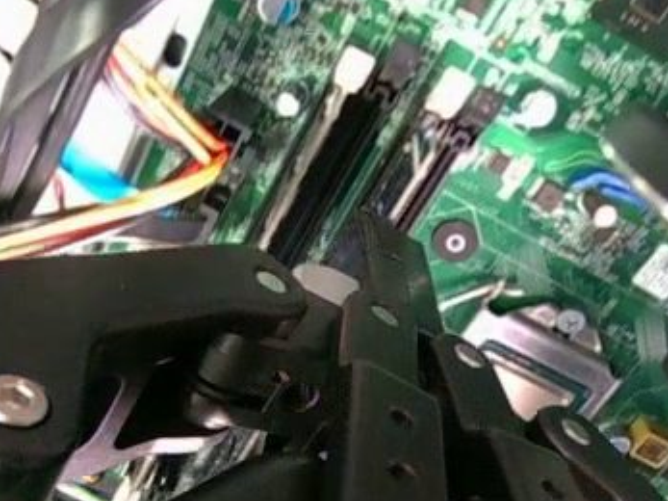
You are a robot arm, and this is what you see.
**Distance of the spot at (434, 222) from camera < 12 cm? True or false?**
False.

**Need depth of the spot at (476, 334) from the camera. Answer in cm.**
20.5

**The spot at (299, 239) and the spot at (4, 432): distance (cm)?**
13.1

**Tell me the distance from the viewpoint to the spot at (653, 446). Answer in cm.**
21.5

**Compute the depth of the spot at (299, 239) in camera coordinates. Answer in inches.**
7.8

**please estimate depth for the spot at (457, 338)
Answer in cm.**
13.9

